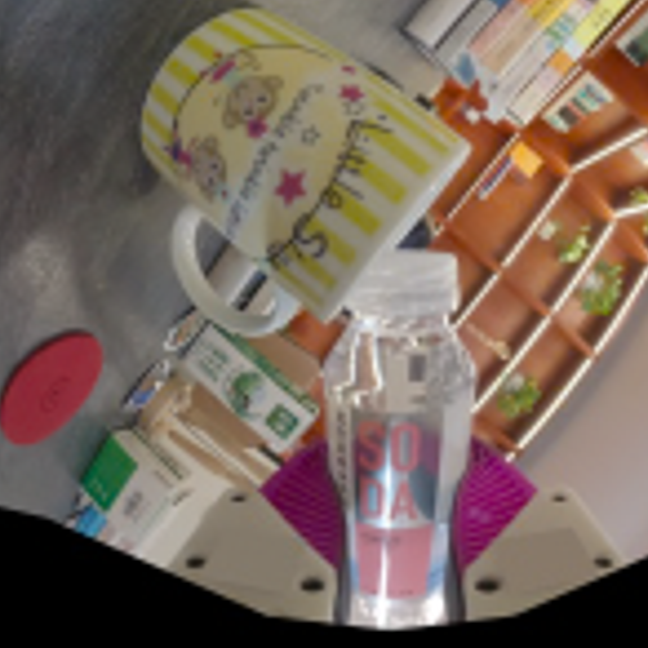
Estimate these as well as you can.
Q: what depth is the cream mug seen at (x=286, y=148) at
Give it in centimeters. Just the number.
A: 9.1
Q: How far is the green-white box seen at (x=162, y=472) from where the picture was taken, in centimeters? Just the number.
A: 31.1
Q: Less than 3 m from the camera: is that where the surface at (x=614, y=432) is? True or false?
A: True
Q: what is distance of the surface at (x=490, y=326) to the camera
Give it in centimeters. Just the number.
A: 214.8
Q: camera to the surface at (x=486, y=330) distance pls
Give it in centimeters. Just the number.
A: 215.7
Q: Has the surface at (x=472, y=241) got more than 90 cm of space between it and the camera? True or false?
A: True
